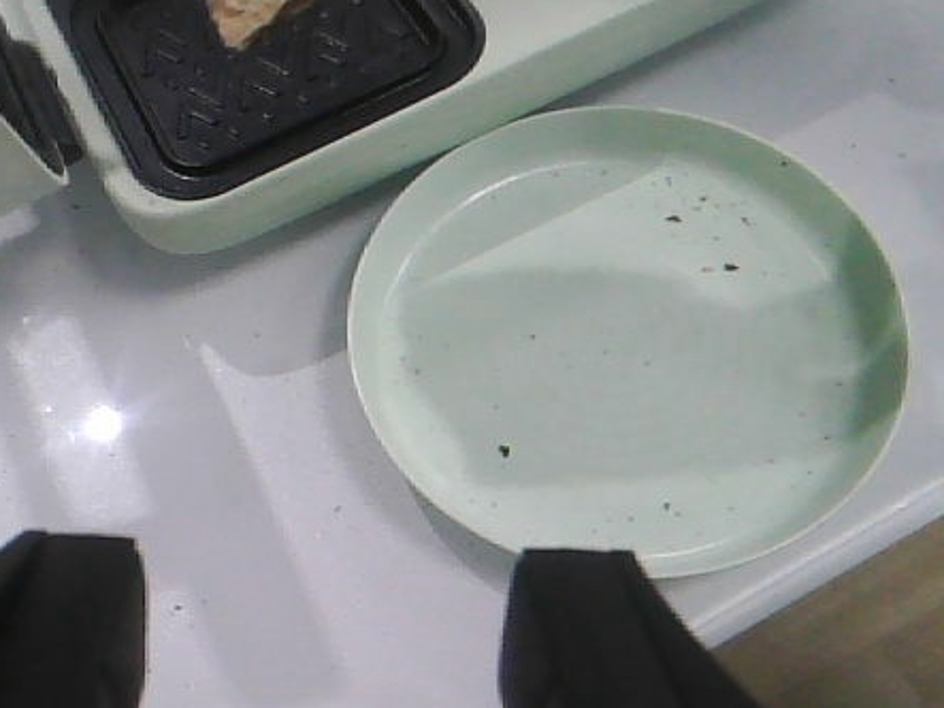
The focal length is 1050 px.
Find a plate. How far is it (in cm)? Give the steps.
Pixel: (631, 333)
Edge pixels: (352, 291), (904, 385)
Size in pixels = √((904 - 352)² + (385 - 291)²) = 560 px
Physical size ≈ 18.8 cm
Distance from the camera = focal length × physical size / size in pixels = 1050 × 18.8 / 560 = 35.2 cm
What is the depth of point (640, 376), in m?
0.376
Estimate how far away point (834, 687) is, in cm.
104.7
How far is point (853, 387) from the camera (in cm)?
36.1
